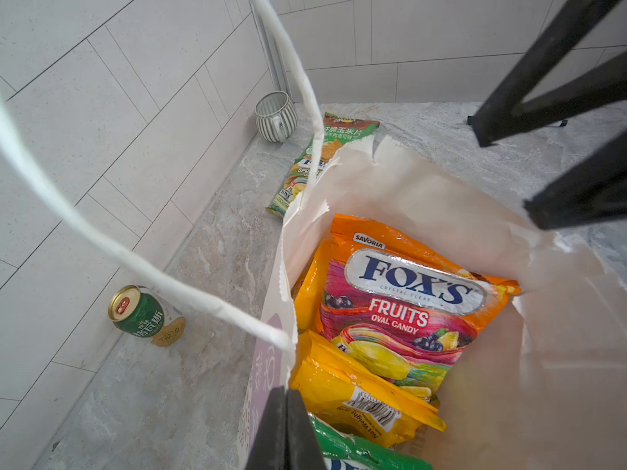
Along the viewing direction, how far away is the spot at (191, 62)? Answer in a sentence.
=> The camera is separated from the spot at (191, 62) by 52.9 cm.
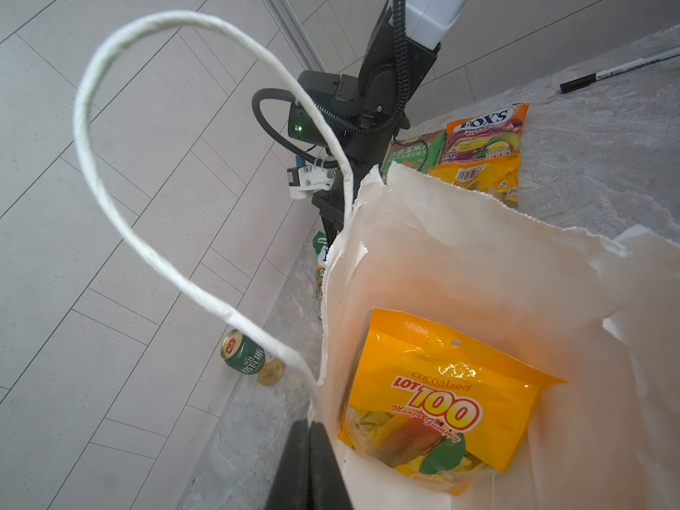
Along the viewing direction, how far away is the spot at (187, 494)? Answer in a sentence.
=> The camera is separated from the spot at (187, 494) by 47.9 cm.
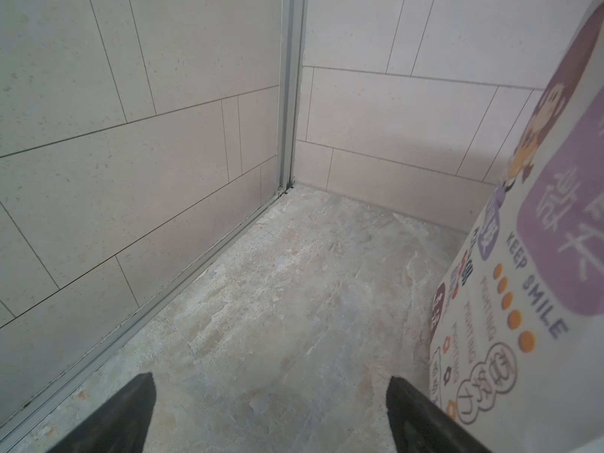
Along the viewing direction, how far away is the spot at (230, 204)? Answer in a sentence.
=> The camera is separated from the spot at (230, 204) by 41.1 cm.
